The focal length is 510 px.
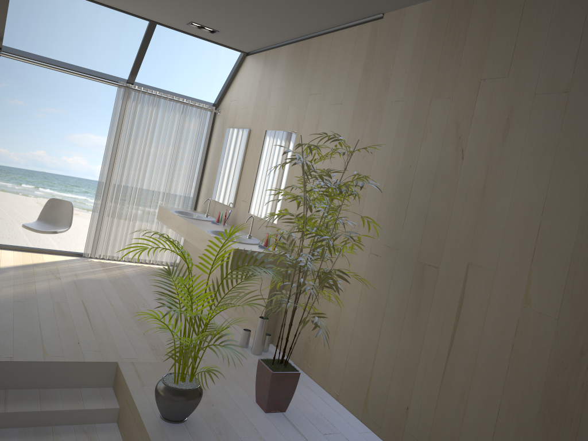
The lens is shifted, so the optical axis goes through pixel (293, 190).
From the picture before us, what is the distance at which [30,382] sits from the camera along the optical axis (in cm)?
309

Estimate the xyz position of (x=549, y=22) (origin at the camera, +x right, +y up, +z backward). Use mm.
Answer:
(1282, 839, -2548)

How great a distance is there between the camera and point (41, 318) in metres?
3.80

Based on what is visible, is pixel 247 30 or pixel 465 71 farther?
pixel 247 30

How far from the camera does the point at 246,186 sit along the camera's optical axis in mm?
5363

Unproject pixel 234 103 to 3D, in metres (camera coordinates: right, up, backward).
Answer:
(-0.71, 1.04, -6.07)

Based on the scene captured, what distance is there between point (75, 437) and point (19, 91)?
1392cm

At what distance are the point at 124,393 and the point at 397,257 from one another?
185cm

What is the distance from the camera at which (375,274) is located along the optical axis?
3.35m

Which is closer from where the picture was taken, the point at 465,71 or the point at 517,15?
the point at 517,15

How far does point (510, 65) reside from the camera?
271 cm

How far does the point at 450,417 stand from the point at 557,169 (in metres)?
1.37

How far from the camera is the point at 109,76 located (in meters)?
5.91

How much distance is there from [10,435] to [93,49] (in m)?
14.2

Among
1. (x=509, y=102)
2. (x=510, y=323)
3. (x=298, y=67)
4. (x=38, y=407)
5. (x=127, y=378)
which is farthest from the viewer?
(x=298, y=67)

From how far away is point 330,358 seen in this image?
361 cm

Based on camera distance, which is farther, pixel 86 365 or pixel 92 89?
pixel 92 89

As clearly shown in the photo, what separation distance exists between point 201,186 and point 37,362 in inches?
144

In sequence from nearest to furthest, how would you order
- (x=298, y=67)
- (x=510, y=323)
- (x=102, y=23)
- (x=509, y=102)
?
(x=510, y=323) < (x=509, y=102) < (x=298, y=67) < (x=102, y=23)

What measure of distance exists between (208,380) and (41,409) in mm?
983

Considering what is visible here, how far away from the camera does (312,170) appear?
10.5 feet

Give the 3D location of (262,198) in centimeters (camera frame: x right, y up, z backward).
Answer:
(-31, -8, -500)

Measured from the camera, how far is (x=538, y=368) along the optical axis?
2.28 metres
